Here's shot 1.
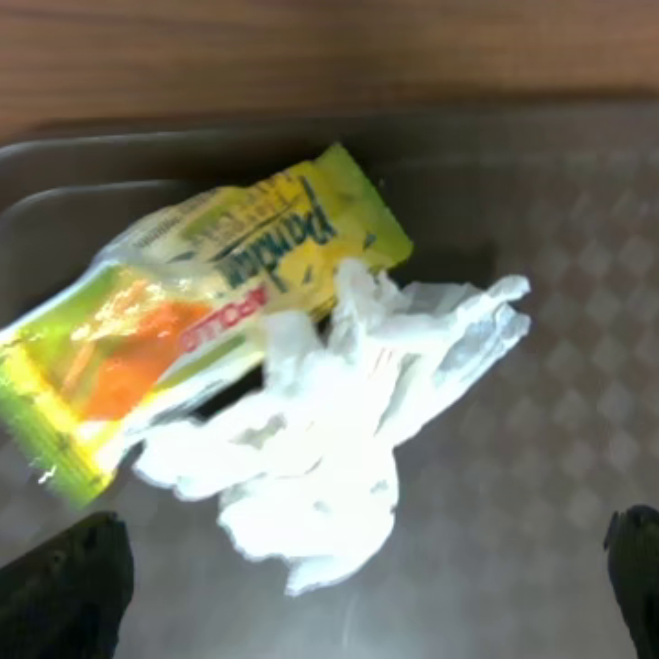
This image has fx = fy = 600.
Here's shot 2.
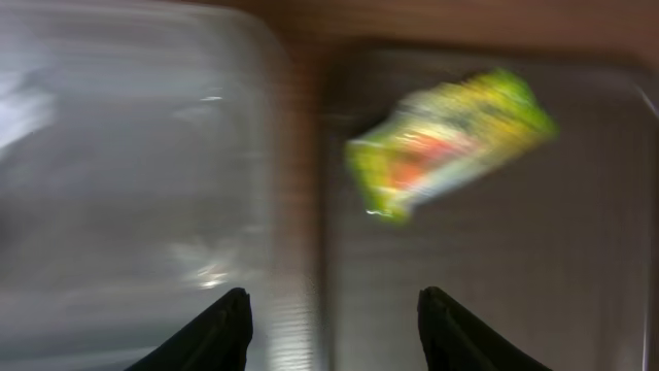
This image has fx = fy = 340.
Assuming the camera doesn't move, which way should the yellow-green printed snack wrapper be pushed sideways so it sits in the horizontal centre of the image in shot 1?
right
